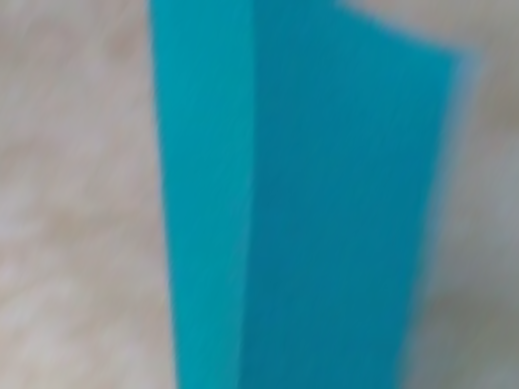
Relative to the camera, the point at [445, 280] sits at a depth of 226 millimetres.
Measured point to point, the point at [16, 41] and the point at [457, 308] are 202 millimetres apart.
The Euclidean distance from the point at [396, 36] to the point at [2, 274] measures 170 millimetres.
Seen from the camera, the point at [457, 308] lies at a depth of 223 millimetres.
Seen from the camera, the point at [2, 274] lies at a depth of 261 millimetres.
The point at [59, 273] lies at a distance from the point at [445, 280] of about 138 millimetres.
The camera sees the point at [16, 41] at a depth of 286 millimetres.
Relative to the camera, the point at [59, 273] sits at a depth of 256 millimetres.
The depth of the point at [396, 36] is 249 millimetres.
